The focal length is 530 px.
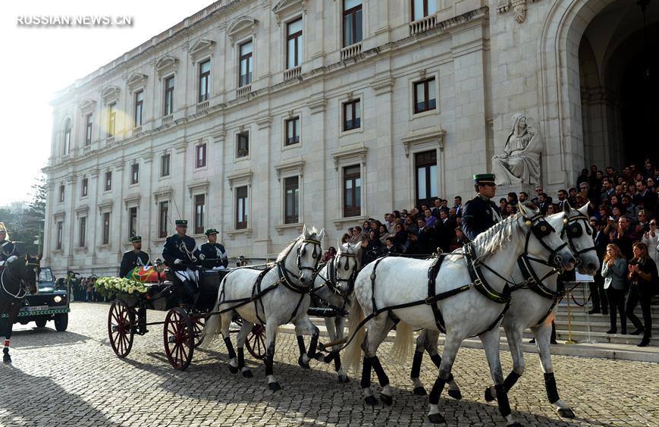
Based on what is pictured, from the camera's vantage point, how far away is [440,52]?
68.7ft

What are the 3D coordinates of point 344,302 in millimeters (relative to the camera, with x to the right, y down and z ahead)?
(270, 1580, 9393)

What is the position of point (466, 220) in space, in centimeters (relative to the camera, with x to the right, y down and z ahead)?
(181, 9, 694)

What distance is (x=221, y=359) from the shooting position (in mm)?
10584

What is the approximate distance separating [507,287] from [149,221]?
103 ft

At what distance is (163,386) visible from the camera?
26.5 feet

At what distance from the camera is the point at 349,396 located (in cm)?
727

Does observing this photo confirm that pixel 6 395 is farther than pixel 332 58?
No

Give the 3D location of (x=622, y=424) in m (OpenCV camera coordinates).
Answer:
(3.19, 2.29, 5.74)

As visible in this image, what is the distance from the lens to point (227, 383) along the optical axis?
326 inches

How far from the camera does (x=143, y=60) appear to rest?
120ft

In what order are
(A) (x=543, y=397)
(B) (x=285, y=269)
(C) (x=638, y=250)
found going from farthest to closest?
1. (C) (x=638, y=250)
2. (B) (x=285, y=269)
3. (A) (x=543, y=397)

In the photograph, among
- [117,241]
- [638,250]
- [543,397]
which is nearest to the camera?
[543,397]

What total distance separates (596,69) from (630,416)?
724 inches

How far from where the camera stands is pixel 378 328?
7017 mm

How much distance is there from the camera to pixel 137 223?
35.3 meters

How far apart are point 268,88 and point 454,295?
22.8 m

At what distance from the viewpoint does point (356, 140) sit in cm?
2348

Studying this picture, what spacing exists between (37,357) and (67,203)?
36.0 meters

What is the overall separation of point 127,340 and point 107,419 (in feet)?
16.1

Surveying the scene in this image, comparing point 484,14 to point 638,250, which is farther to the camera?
point 484,14

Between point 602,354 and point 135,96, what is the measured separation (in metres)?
34.9

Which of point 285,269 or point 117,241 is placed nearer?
point 285,269
